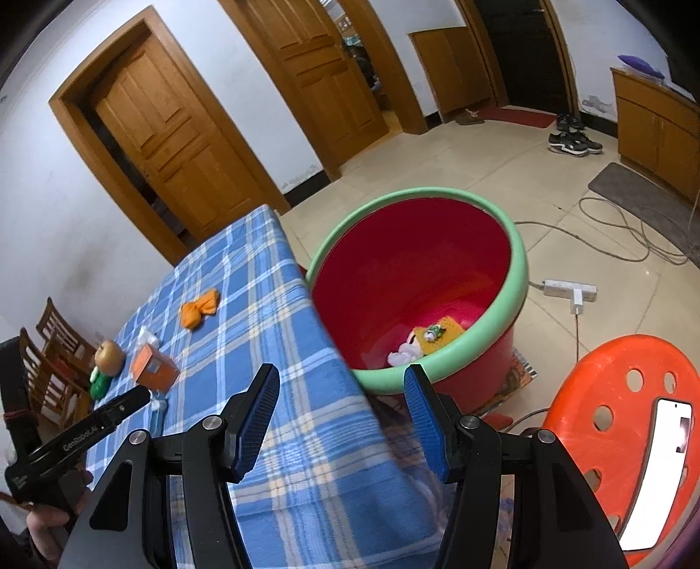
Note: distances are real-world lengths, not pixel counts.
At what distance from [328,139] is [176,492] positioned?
229.4 centimetres

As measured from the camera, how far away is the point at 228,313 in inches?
12.03

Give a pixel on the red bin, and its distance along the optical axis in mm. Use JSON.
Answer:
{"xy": [421, 280], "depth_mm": 410}

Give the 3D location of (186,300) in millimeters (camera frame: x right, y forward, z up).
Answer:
(-261, 394, -1)

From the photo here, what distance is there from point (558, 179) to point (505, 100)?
1.666m

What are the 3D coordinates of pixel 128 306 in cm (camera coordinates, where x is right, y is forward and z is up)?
(-179.5, 173.0, -6.0)

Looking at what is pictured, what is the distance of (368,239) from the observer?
0.355m

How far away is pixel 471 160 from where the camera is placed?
132.6cm

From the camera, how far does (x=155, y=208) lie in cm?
197.2

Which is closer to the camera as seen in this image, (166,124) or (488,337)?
(488,337)

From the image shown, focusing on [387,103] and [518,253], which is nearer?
[518,253]

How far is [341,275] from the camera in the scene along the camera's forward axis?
0.360 m

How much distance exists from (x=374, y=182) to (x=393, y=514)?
174.6 centimetres

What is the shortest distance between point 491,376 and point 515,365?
0.476 feet

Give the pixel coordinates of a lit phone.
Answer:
[656,472]

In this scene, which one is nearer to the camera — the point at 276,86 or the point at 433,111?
the point at 276,86

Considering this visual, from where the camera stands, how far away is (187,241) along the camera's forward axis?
2.229 metres

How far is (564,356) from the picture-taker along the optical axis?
21.03 inches

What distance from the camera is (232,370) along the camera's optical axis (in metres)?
0.240
